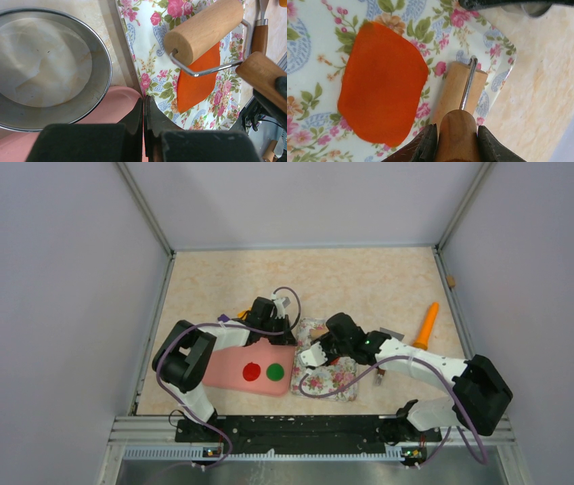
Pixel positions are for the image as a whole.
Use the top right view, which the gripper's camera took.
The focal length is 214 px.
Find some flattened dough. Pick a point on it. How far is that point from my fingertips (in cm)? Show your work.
Where the fingertips would meet: at (456, 129), depth ≈ 14.9 cm
Flattened dough: at (382, 81), depth ≈ 18.4 cm
Forward = object depth − fingertip depth = 18.4 − 14.9 = 3.5 cm
Right of the fingertips ≈ -6.5 cm
Down from the fingertips ≈ -3.6 cm
Straight-line distance = √(forward² + right² + down²) = √(3.5² + (-6.5)² + (-3.6)²) = 8.2 cm
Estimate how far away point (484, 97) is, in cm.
28.6
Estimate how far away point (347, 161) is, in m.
0.204
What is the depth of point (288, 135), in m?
0.163
